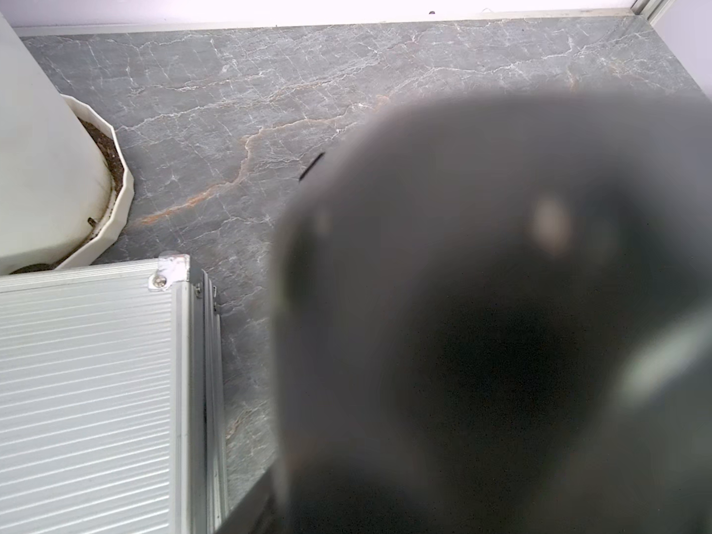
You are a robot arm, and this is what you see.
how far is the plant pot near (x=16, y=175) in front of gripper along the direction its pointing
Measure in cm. About 11.8 cm.
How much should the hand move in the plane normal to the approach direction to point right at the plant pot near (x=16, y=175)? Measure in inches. In gripper coordinates, pointing the fingers straight at the plant pot near (x=16, y=175) calls for a shift of 8.1 in to the left and 2.0 in up.
